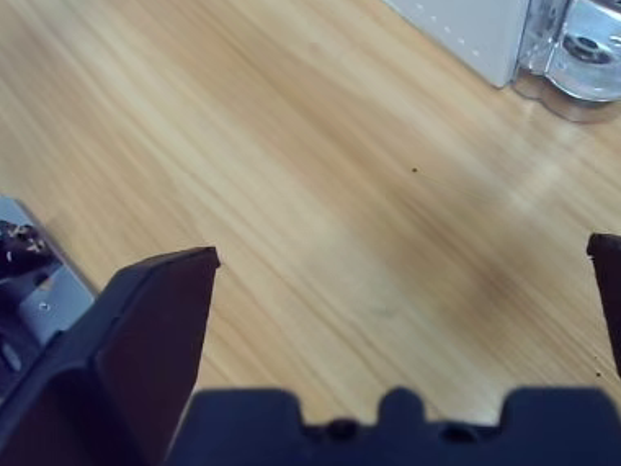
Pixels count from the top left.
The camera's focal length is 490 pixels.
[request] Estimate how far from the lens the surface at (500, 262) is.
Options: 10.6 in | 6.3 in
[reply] 10.6 in
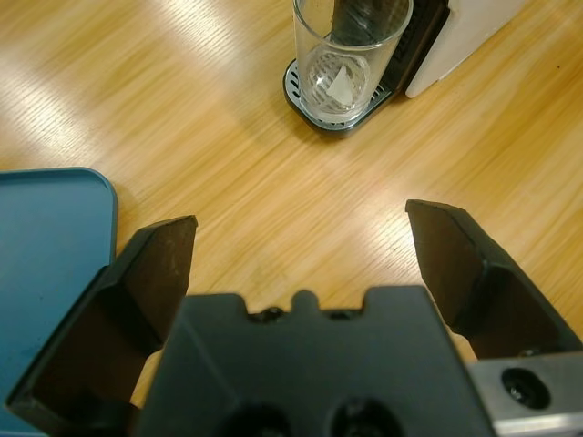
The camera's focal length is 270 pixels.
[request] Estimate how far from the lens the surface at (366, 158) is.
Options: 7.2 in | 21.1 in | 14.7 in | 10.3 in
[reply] 10.3 in
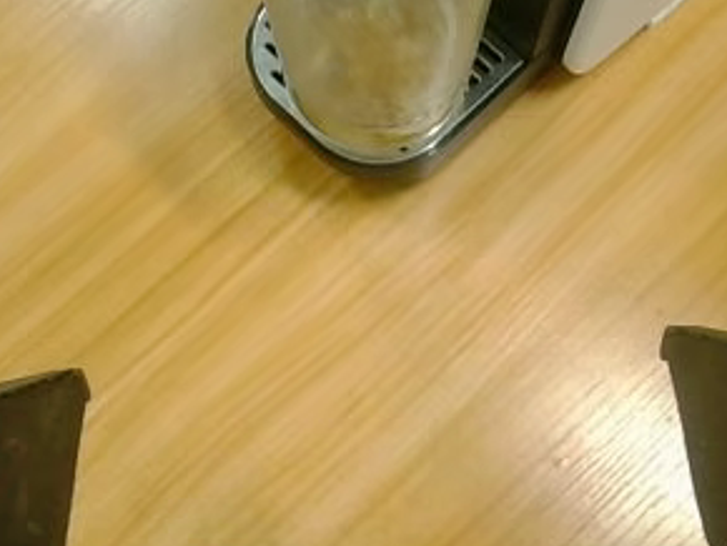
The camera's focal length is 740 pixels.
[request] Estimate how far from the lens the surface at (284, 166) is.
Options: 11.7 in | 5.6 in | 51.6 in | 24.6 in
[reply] 11.7 in
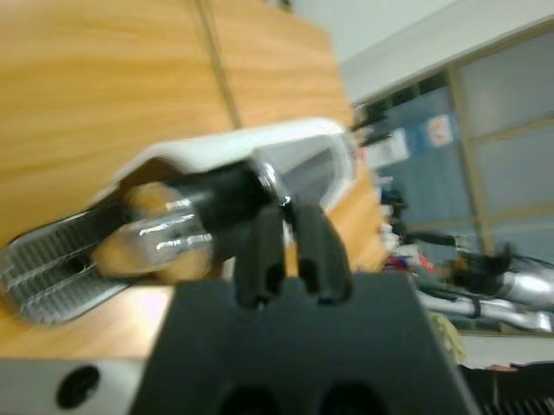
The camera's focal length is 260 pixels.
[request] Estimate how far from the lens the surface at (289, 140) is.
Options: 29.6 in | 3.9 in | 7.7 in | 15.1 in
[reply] 7.7 in
